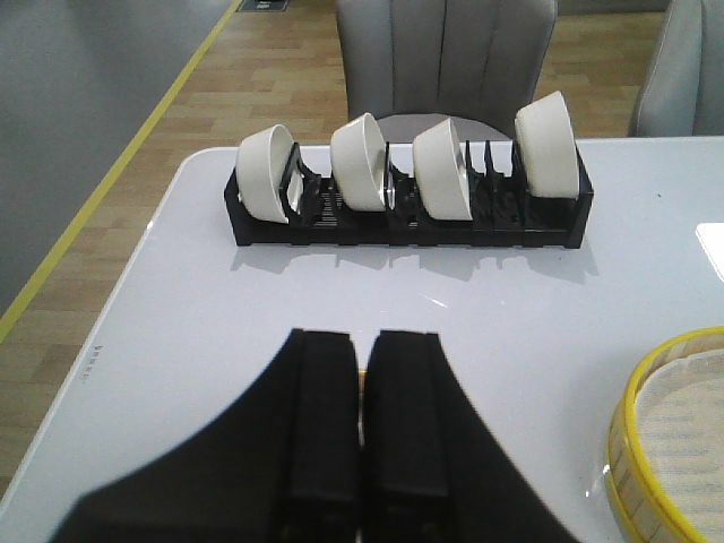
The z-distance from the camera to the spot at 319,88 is 2.76 m.
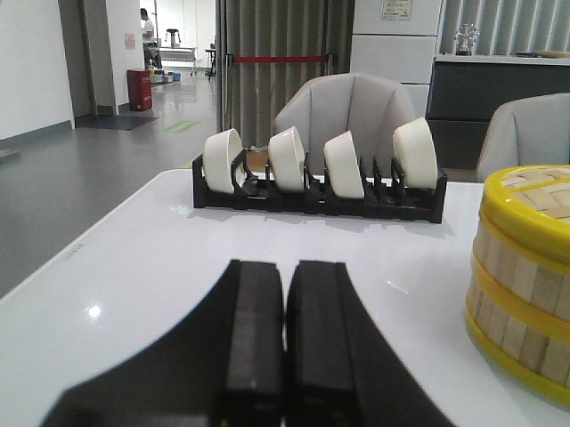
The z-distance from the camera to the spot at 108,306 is 0.46 m.
